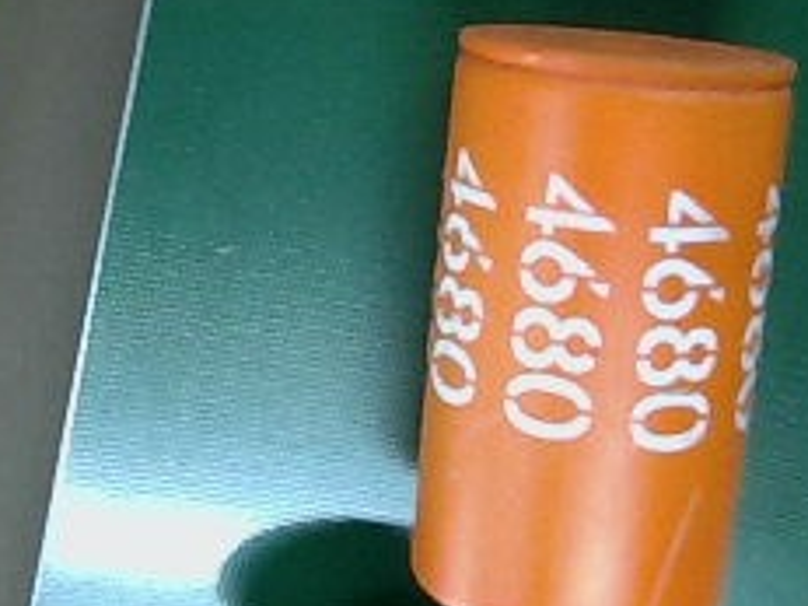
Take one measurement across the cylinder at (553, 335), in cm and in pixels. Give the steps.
Physical span ≈ 4.4 cm
Edges: (432, 322), (756, 358)
Span in the image = √((756 − 432)² + (358 − 322)²) = 326 px
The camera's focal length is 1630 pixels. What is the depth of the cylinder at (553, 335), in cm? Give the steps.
Distance from the camera = focal length × physical span / span in the image = 1630 × 4.4 / 326 = 22.0 cm
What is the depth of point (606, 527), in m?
0.21
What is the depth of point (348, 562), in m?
0.26
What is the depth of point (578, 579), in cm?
21.5
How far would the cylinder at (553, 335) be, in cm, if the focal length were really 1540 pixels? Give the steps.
Distance from the camera = focal length × physical span / span in the image = 1540 × 4.4 / 326 = 20.8 cm
